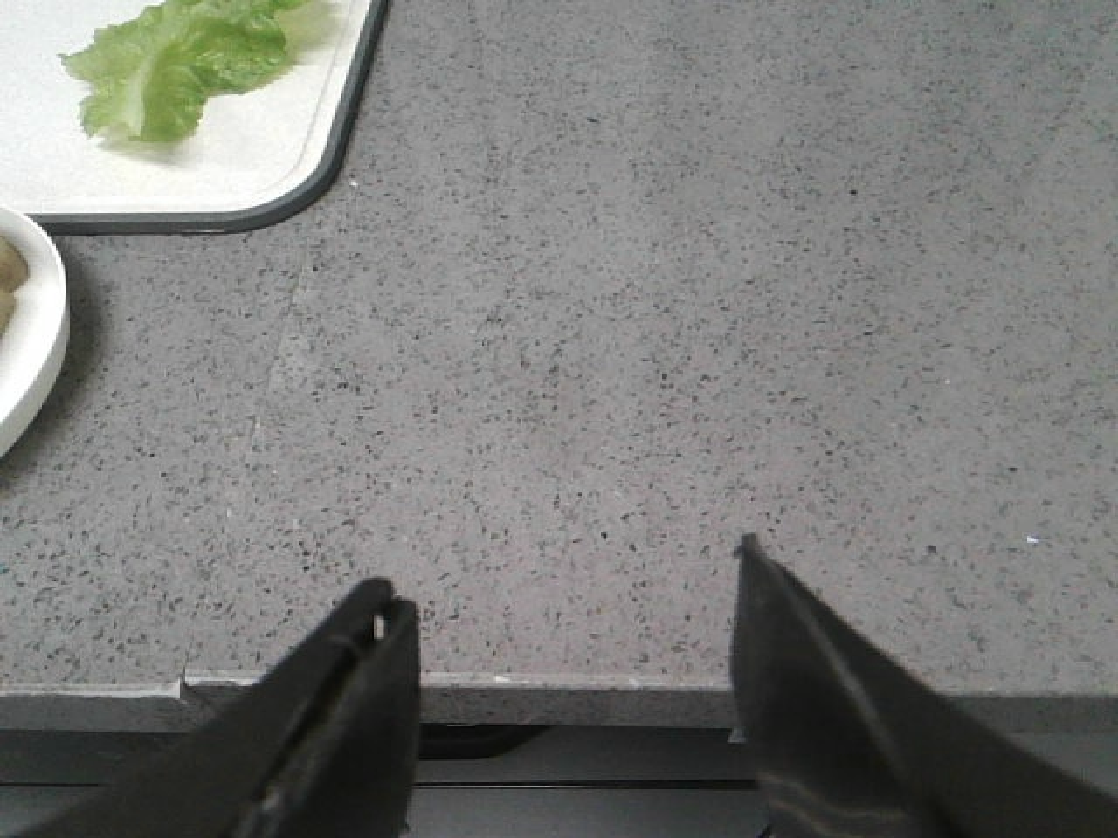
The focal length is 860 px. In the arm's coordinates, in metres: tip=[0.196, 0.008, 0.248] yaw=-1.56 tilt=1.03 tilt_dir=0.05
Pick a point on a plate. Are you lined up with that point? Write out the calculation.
Plate: pixel (32, 341)
Spot straight below the gripper: below the image
Offset right in the image ≈ -0.210 m
Offset up in the image ≈ 0.176 m
Image right, in the arm's axes = (cos(yaw), sin(yaw)) = (cos(-1.56), sin(-1.56)) = (0.011, -1.000)
Image up, in the arm's axes = (-sin(yaw), cos(yaw)) = (1.000, 0.011)
Move = offset right × image right + offset up × image up = -0.210 × (0.011, -1.000) + 0.176 × (1.000, 0.011) = (0.174, 0.212) m
Goal = tip + move = (0.196, 0.008) + (0.174, 0.212) = (0.370, 0.220) m
Length of the move = √(0.174² + 0.212²) = 0.274 m
Lined up (within 0.02 m)? 0.274 ≥ 0.02, so no
